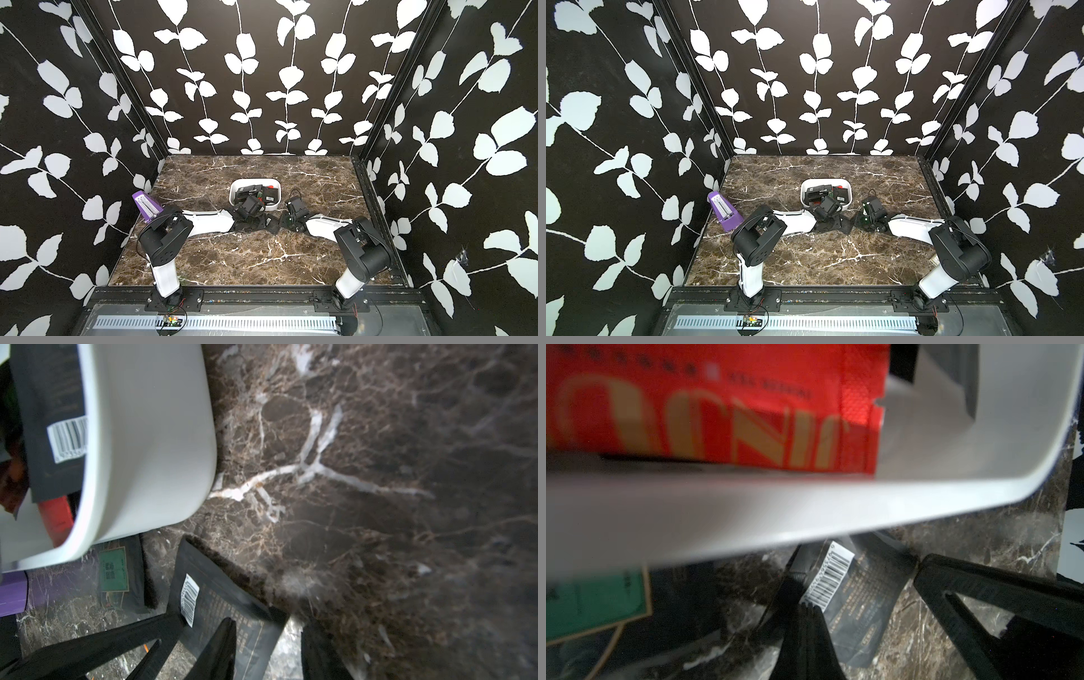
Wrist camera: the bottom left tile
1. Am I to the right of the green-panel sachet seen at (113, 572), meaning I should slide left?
yes
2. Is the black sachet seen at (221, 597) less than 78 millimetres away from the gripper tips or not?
yes
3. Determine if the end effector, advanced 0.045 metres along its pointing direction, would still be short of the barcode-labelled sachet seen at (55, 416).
no
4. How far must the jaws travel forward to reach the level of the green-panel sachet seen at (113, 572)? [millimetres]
70 millimetres
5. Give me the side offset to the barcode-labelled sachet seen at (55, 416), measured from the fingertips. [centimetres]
9.9 centimetres left
